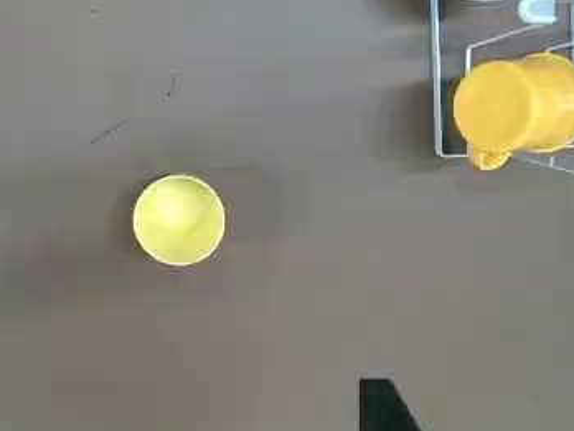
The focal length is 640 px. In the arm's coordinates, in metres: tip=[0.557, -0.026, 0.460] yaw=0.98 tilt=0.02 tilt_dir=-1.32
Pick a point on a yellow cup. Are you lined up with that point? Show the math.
Yellow cup: pixel (530, 103)
Where the gripper would land: (209, 156)
Offset right in the image ≈ 0.223 m
Offset up in the image ≈ 0.055 m
Image right, in the arm's axes = (cos(yaw), sin(yaw)) = (cos(0.98), sin(0.98)) = (0.557, 0.830)
Image up, in the arm's axes = (-sin(yaw), cos(yaw)) = (-0.830, 0.557)
Move = offset right × image right + offset up × image up = 0.223 × (0.557, 0.830) + 0.055 × (-0.830, 0.557) = (0.079, 0.216) m
New position = tip + move = (0.557, -0.026) + (0.079, 0.216) = (0.636, 0.190) m
Distance to move = √(0.079² + 0.216²) = 0.230 m
Lined up (within 0.02 m)? 0.230 ≥ 0.02, so no
